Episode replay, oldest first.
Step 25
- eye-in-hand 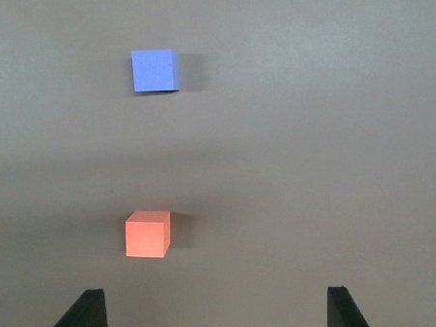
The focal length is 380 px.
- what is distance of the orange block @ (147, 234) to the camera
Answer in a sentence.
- From where the picture was taken, the orange block @ (147, 234) is about 61.3 cm away.
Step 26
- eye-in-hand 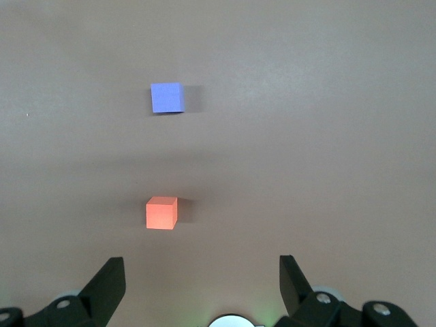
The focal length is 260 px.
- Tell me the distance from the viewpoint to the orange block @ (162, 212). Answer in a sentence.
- From where the picture was taken, the orange block @ (162, 212) is about 60.3 cm away.
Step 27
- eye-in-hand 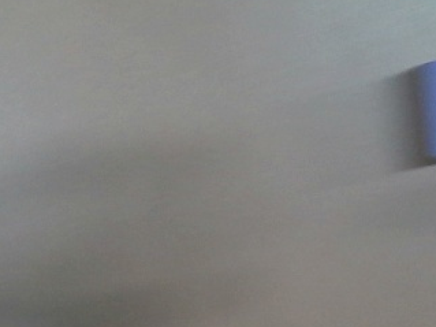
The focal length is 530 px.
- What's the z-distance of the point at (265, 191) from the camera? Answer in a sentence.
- The depth of the point at (265, 191) is 36.3 cm.
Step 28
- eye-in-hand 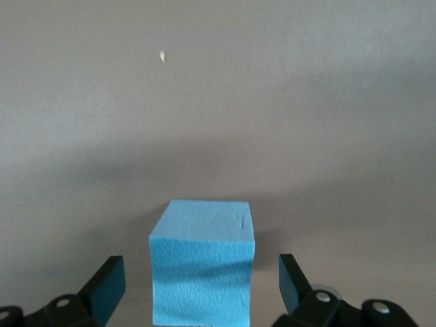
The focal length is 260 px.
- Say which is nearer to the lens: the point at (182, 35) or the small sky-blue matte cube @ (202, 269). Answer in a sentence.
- From the camera's viewpoint, the closer of the point at (182, 35) and the small sky-blue matte cube @ (202, 269) is the small sky-blue matte cube @ (202, 269).
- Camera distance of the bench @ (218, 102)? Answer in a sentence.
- The bench @ (218, 102) appears at a camera distance of 18.3 cm.
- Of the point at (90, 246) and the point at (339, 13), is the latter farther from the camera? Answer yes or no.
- no
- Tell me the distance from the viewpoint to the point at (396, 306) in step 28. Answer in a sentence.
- The depth of the point at (396, 306) in step 28 is 9.5 cm.
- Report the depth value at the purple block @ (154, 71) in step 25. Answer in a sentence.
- The camera is separated from the purple block @ (154, 71) in step 25 by 56.3 cm.
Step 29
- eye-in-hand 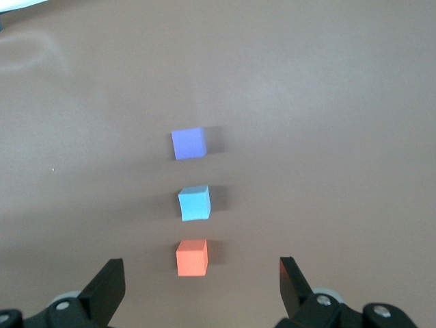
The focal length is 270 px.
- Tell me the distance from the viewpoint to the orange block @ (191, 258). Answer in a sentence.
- The orange block @ (191, 258) is at a depth of 58.9 cm.
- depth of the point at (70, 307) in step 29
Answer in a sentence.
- The point at (70, 307) in step 29 appears at a camera distance of 10.2 cm.
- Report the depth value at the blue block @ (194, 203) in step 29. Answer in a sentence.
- The estimated depth of the blue block @ (194, 203) in step 29 from the camera is 56.8 cm.
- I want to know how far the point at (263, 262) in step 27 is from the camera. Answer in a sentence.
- The depth of the point at (263, 262) in step 27 is 37.1 cm.
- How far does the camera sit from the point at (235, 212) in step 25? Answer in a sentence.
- From the lens, the point at (235, 212) in step 25 is about 66.6 cm away.
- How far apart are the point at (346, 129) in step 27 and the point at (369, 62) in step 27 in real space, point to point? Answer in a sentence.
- The actual distance between the point at (346, 129) in step 27 and the point at (369, 62) in step 27 is close to 4.4 cm.
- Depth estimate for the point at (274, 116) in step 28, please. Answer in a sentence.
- Measured from the camera, the point at (274, 116) in step 28 is 18.3 cm away.
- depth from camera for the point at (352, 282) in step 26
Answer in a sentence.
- The depth at the point at (352, 282) in step 26 is 70.0 cm.
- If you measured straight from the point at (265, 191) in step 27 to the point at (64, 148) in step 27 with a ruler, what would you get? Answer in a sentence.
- Between the point at (265, 191) in step 27 and the point at (64, 148) in step 27, the distance is 14.1 cm.
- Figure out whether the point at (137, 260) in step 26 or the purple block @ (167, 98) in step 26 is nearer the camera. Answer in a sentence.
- Of the purple block @ (167, 98) in step 26 and the point at (137, 260) in step 26, the lower depth value goes to the purple block @ (167, 98) in step 26.
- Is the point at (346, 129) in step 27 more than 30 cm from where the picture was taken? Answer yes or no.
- yes
